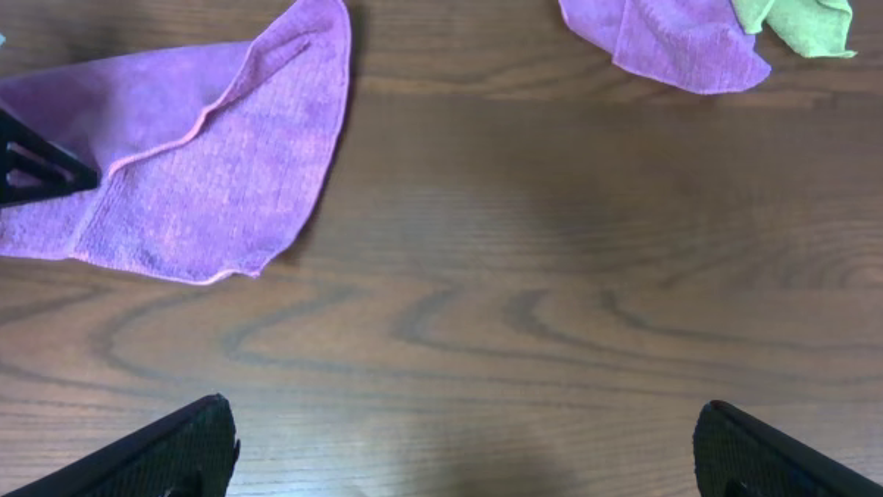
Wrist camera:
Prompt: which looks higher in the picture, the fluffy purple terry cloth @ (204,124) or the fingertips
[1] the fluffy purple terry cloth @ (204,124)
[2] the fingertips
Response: 1

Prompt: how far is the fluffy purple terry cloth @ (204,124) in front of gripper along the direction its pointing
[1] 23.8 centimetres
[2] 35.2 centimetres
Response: 2

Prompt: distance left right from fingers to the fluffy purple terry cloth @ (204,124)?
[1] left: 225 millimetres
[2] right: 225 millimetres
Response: 1

